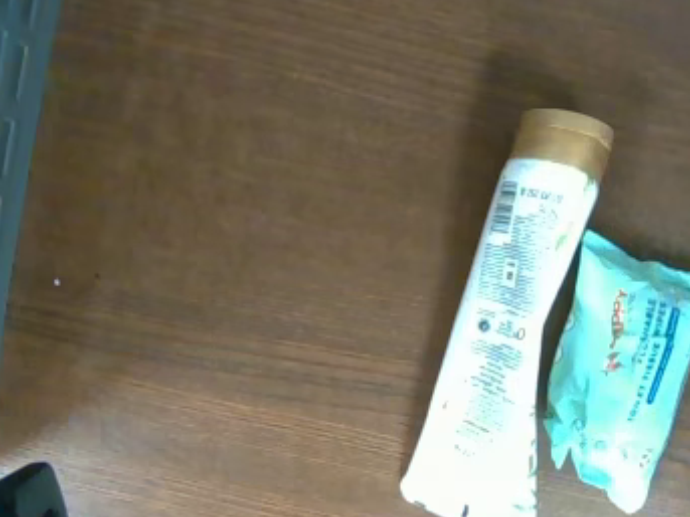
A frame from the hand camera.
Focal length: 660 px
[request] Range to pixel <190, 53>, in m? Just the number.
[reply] 0.363
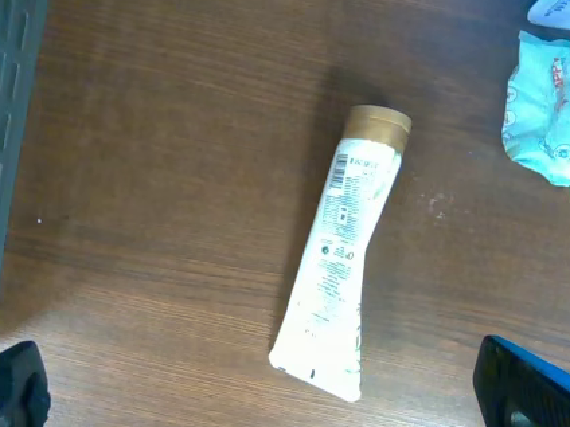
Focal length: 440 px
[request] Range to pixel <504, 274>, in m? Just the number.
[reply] 0.370
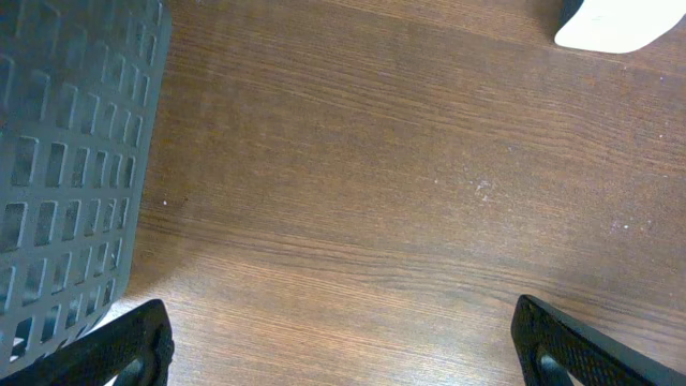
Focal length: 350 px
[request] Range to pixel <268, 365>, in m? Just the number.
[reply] 0.353
